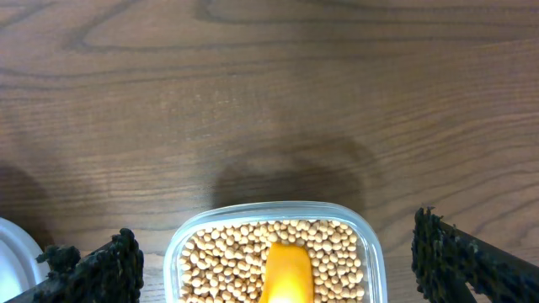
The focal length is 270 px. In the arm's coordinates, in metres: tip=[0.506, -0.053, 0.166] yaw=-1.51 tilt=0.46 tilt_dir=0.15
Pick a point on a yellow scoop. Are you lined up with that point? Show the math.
Yellow scoop: pixel (289, 274)
Where the gripper would land: (274, 201)
Offset right in the image ≈ 0.010 m
Offset up in the image ≈ -0.050 m
Image right, in the arm's axes = (cos(yaw), sin(yaw)) = (cos(-1.51), sin(-1.51)) = (0.061, -0.998)
Image up, in the arm's axes = (-sin(yaw), cos(yaw)) = (0.998, 0.061)
Move = offset right · image right + offset up · image up = 0.010 · (0.061, -0.998) + (-0.050) · (0.998, 0.061) = (-0.049, -0.013) m
Goal = tip + move = (0.506, -0.053) + (-0.049, -0.013) = (0.457, -0.066) m
Distance to move = √((-0.049)² + (-0.013)²) = 0.051 m
Lined up (within 0.02 m)? 0.051 ≥ 0.02, so no
